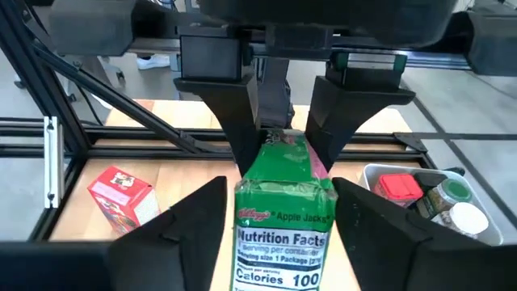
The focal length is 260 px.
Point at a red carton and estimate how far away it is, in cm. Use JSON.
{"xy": [124, 196], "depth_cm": 33.1}
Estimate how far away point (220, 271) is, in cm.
39.8
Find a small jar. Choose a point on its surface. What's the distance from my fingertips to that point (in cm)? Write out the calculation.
Where the fingertips would meet: at (282, 188), depth ~ 10.9 cm
Small jar: at (449, 193), depth ~ 41.3 cm
Ahead = object depth - fingertip depth = 41.3 - 10.9 = 30.4 cm
Right of the fingertips ~ 29.5 cm
Down from the fingertips ~ 6.1 cm
Straight-line distance = sqrt(ahead**2 + right**2 + down**2) = sqrt(30.4**2 + 29.5**2 + 6.1**2) = 42.8 cm
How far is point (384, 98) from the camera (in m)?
0.10
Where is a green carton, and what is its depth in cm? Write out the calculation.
Pixel: (286, 196)
Edges: (235, 209), (333, 213)
Apparent size = sqrt((333 - 235)**2 + (213 - 209)**2) = 98 px
True size ~ 3.5 cm
Depth = focal length * true size / apparent size = 260 * 3.5 / 98 = 9.3 cm
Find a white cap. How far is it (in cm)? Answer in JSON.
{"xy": [469, 218], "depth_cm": 38.3}
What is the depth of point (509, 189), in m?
1.70
